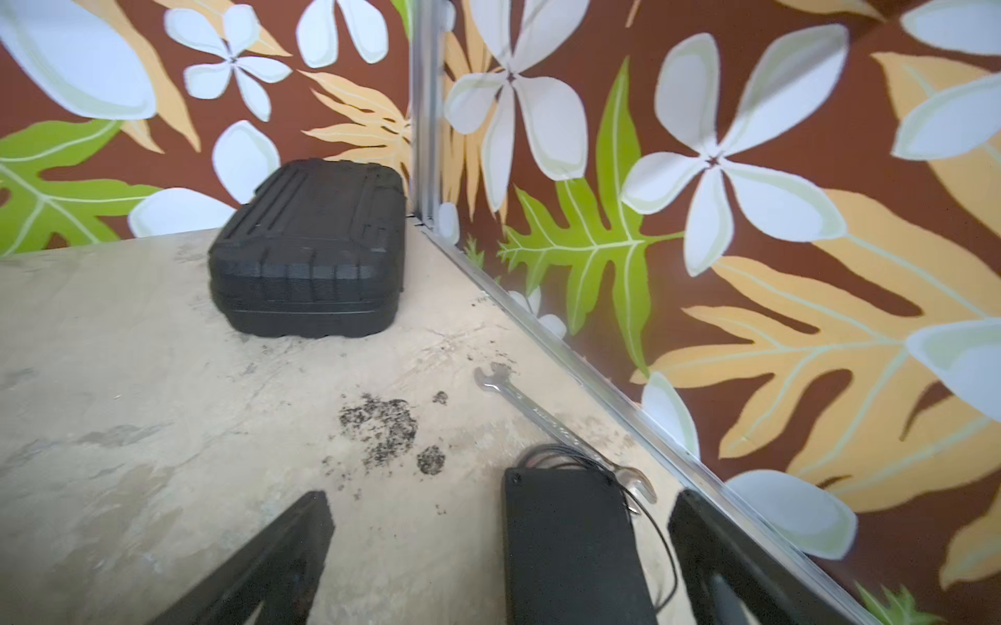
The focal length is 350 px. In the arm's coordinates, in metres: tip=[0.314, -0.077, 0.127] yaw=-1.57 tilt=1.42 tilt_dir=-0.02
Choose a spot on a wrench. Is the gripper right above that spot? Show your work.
Wrench: pixel (546, 420)
Where the gripper would land: below the picture
Offset right in the picture ≈ 0.048 m
Offset up in the picture ≈ 0.125 m
Picture right, in the arm's axes = (cos(yaw), sin(yaw)) = (cos(-1.57), sin(-1.57)) = (0.001, -1.000)
Picture up, in the arm's axes = (-sin(yaw), cos(yaw)) = (1.000, 0.001)
Move = offset right × picture right + offset up × picture up = 0.048 × (0.001, -1.000) + 0.125 × (1.000, 0.001) = (0.125, -0.048) m
Goal = tip + move = (0.314, -0.077) + (0.125, -0.048) = (0.439, -0.125) m
Distance to move = √(0.125² + (-0.048)²) = 0.134 m
Lined up (within 0.02 m)? 0.134 ≥ 0.02, so no
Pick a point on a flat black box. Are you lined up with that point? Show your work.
Flat black box: pixel (569, 547)
Where the gripper would land: below the picture
Offset right in the picture ≈ 0.047 m
Offset up in the picture ≈ 0.034 m
Picture right, in the arm's axes = (cos(yaw), sin(yaw)) = (cos(-1.57), sin(-1.57)) = (0.001, -1.000)
Picture up, in the arm's axes = (-sin(yaw), cos(yaw)) = (1.000, 0.001)
Move = offset right × picture right + offset up × picture up = 0.047 × (0.001, -1.000) + 0.034 × (1.000, 0.001) = (0.034, -0.047) m
Goal = tip + move = (0.314, -0.077) + (0.034, -0.047) = (0.348, -0.124) m
Distance to move = √(0.034² + (-0.047)²) = 0.058 m
Lined up (within 0.02 m)? 0.058 ≥ 0.02, so no
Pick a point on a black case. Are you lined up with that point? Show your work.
Black case: pixel (309, 249)
Where the gripper would land: below the picture
Offset right in the picture ≈ -0.144 m
Offset up in the picture ≈ 0.196 m
Picture right, in the arm's axes = (cos(yaw), sin(yaw)) = (cos(-1.57), sin(-1.57)) = (0.001, -1.000)
Picture up, in the arm's axes = (-sin(yaw), cos(yaw)) = (1.000, 0.001)
Move = offset right × picture right + offset up × picture up = -0.144 × (0.001, -1.000) + 0.196 × (1.000, 0.001) = (0.196, 0.144) m
Goal = tip + move = (0.314, -0.077) + (0.196, 0.144) = (0.510, 0.067) m
Distance to move = √(0.196² + 0.144²) = 0.243 m
Lined up (within 0.02 m)? 0.243 ≥ 0.02, so no
